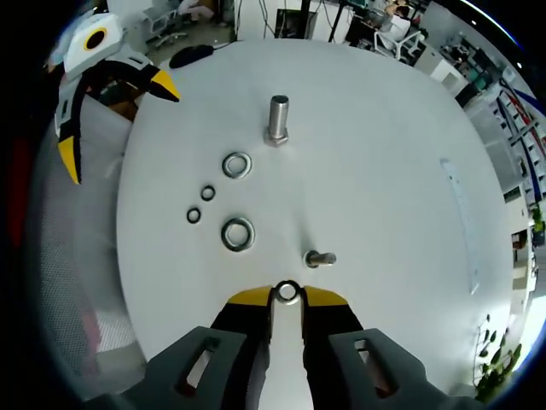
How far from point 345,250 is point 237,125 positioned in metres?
0.206

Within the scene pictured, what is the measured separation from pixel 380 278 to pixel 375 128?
0.740 feet

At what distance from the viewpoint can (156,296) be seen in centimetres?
15.2

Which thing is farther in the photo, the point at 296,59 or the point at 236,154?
the point at 296,59

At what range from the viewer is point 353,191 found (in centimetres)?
20.7

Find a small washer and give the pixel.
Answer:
(287, 293)

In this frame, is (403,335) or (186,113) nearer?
(403,335)

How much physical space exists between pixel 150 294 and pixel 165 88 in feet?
0.770

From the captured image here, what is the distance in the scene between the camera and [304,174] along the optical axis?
0.207m

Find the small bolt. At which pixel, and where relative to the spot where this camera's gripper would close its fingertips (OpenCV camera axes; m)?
(317,259), offset (0.029, -0.017, 0.027)

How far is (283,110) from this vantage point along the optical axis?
16.4 cm

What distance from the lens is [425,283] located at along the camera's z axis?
18.0cm

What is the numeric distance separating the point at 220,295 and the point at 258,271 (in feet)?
0.159

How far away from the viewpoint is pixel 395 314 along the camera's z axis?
6.55 inches

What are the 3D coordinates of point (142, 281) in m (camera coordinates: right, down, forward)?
(-0.162, 0.086, 0.155)

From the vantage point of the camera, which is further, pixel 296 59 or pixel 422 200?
pixel 296 59

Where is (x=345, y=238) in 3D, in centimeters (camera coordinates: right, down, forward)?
(7.2, 3.3, 19.0)

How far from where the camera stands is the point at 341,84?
0.273 meters

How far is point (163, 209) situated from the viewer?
18.1cm
